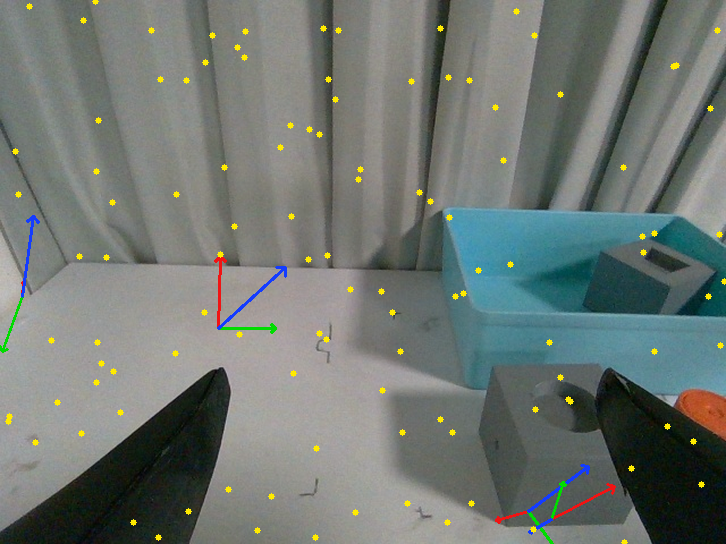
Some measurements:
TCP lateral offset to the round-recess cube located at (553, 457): 4.6 in to the right
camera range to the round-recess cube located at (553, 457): 11.6 in
